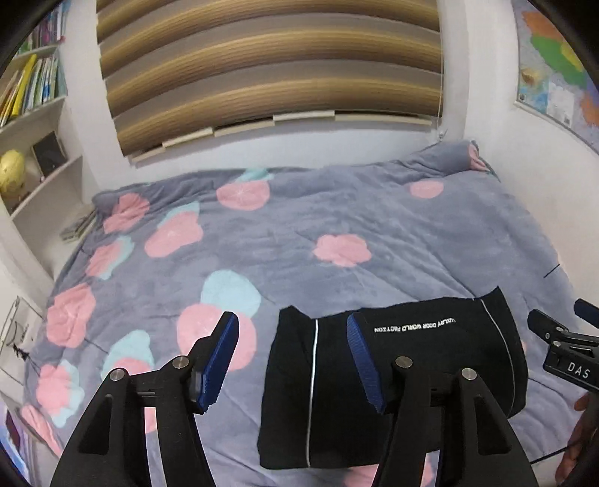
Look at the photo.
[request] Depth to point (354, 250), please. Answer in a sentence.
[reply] In camera coordinates, point (354, 250) has a depth of 59.2 cm.
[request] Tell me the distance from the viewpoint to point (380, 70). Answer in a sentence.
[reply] The estimated depth of point (380, 70) from the camera is 57.8 cm.
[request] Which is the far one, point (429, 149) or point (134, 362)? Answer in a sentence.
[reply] Of point (429, 149) and point (134, 362), the more remote from the camera is point (429, 149).
